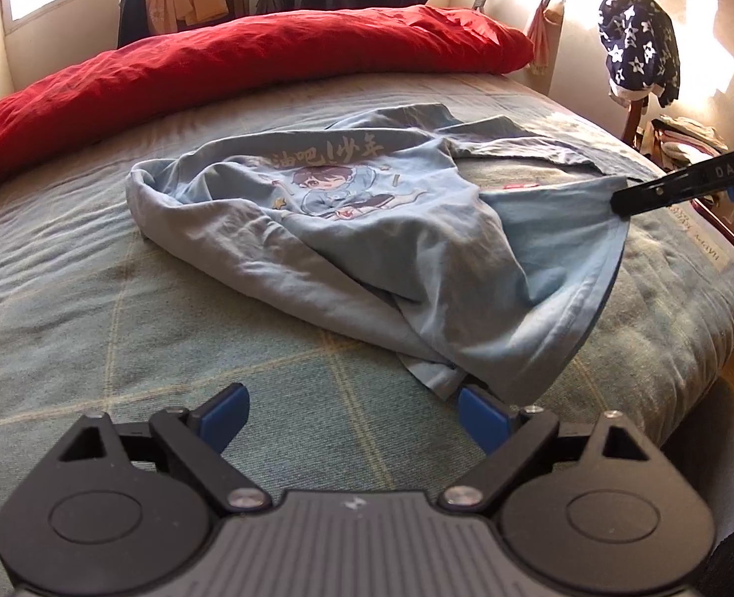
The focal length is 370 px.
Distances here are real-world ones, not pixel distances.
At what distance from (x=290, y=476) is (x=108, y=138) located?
0.72 meters

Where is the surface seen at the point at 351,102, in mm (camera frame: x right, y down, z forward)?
(-25, -344, 585)

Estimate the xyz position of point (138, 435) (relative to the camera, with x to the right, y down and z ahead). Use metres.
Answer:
(-0.061, 0.036, 0.080)

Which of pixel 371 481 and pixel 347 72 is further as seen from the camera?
pixel 347 72

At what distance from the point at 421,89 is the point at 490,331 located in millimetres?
653

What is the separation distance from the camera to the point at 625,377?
22.7 cm

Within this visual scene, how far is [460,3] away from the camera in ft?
6.64

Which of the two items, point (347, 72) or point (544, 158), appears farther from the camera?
point (347, 72)

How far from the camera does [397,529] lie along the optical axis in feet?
0.17

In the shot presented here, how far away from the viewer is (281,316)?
0.25 m

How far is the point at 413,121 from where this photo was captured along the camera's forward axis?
47.2 centimetres

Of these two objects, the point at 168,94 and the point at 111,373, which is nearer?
the point at 111,373

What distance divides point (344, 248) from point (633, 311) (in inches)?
10.39

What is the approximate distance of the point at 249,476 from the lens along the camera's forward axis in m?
0.18

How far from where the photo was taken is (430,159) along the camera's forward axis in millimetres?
387

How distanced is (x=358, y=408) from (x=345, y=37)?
753mm

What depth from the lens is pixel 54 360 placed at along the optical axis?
21.3cm

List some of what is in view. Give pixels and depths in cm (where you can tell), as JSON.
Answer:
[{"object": "grey-green checked bedspread", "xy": [111, 285], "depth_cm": 27.2}, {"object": "star-patterned garment", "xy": [639, 52]}, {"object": "red duvet", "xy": [240, 72], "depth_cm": 59.1}, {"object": "light blue T-shirt", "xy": [359, 226], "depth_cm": 24.0}]
